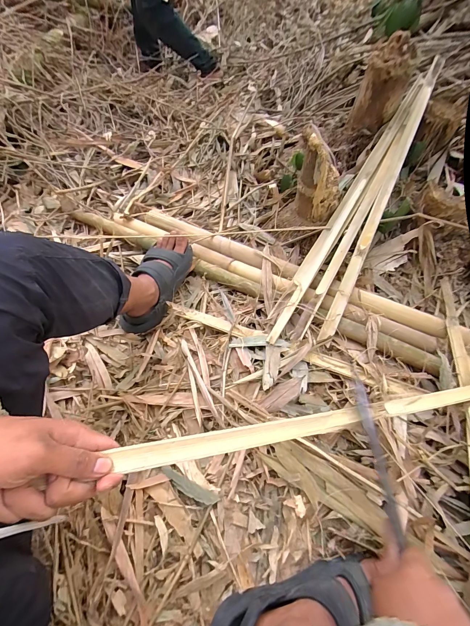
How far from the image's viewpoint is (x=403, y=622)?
25.0cm

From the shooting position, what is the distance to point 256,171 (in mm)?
1076

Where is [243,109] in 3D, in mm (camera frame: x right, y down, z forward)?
(38, -909, 1273)

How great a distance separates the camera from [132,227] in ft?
2.744

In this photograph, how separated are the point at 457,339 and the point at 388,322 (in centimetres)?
13.1

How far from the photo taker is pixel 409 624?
24.8cm

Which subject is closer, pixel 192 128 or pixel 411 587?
pixel 411 587

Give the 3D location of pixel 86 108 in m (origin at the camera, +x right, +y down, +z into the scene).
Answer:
(-0.583, -0.804, 1.120)

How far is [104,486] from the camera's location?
249 mm

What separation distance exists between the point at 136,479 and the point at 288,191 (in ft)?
2.820

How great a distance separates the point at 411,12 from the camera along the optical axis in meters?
1.126

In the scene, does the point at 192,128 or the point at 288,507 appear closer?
the point at 288,507

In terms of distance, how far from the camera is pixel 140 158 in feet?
3.730

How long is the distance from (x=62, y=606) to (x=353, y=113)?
1.235m

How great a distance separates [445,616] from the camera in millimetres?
249

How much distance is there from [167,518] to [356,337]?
0.506m

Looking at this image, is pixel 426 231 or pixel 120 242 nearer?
pixel 426 231

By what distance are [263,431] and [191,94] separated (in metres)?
1.602

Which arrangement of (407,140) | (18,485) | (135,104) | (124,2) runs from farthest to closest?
(124,2), (135,104), (407,140), (18,485)

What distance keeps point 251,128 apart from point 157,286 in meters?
0.900

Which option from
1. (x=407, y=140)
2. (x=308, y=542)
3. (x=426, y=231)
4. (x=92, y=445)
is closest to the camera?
(x=92, y=445)

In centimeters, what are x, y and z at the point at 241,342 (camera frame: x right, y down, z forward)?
(1.5, 6.6, 62.8)

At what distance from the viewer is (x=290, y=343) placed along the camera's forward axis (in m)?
0.629
